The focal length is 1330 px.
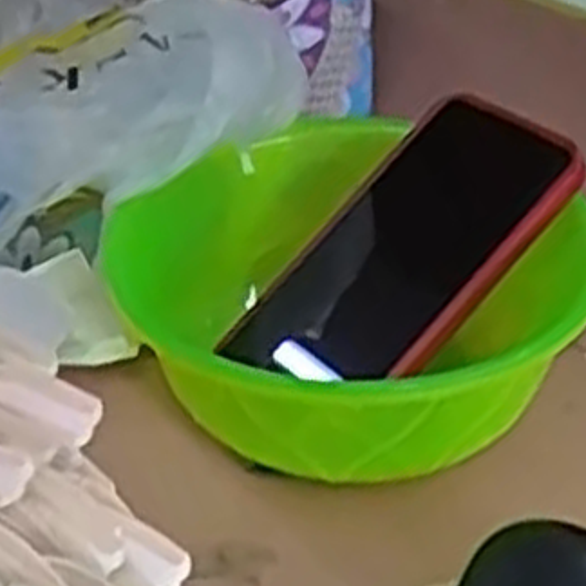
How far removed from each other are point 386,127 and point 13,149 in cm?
17.8

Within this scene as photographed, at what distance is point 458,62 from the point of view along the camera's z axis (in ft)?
2.414

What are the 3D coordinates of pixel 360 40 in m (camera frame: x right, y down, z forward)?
(0.037, -0.136, 0.711)

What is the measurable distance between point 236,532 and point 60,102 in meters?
0.191

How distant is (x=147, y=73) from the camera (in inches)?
21.54

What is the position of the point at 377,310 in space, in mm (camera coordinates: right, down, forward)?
(40, 8, 656)

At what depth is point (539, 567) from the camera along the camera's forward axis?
17.84 inches

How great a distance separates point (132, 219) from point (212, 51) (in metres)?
0.078

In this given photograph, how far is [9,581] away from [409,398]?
15.5 centimetres

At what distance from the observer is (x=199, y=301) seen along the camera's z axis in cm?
60.4

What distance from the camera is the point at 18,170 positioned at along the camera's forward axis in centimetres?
55.1

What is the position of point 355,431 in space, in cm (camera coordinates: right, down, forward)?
(2.1, 4.8, 47.8)

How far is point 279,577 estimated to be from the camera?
19.73 inches

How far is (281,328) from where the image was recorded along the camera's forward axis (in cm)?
64.9

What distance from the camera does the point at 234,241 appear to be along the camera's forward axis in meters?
0.600

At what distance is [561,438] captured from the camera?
54.9cm
